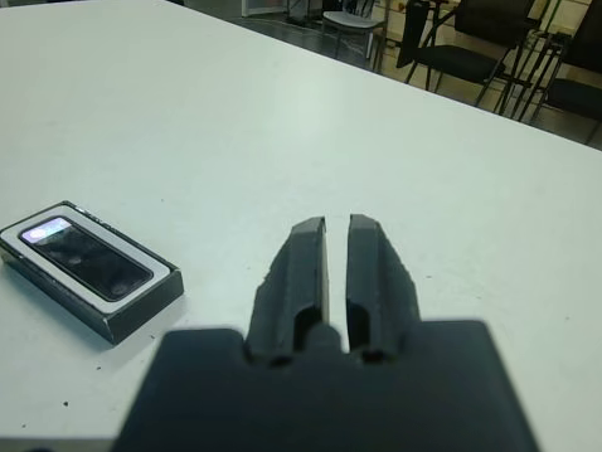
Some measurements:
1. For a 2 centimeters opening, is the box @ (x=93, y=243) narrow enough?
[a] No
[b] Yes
a
